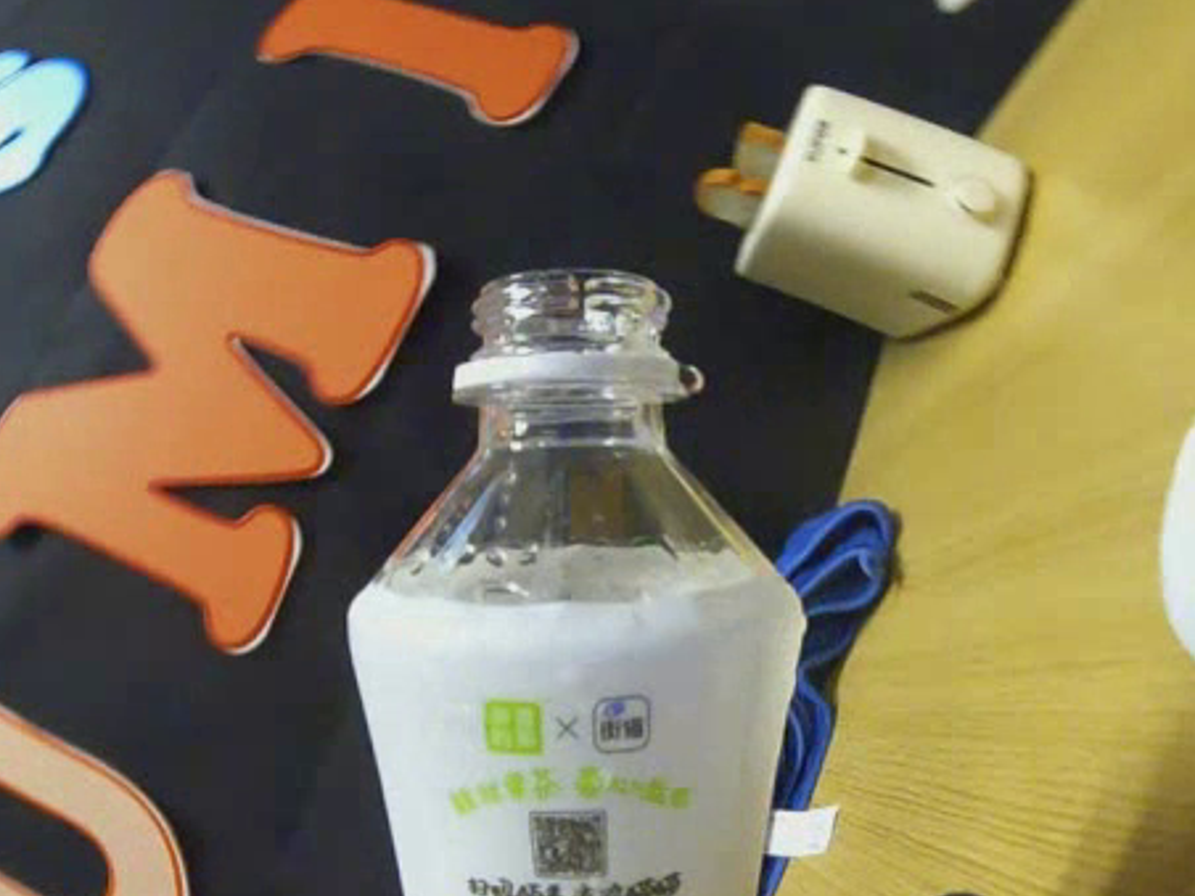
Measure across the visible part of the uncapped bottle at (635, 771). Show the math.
Physical span ~ 4.8 cm
Edges: (391, 817), (780, 744)
Apparent span = sqrt((780 - 391)**2 + (817 - 744)**2) = 396 px
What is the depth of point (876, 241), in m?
0.432
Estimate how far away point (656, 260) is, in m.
0.600
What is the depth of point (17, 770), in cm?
53.8
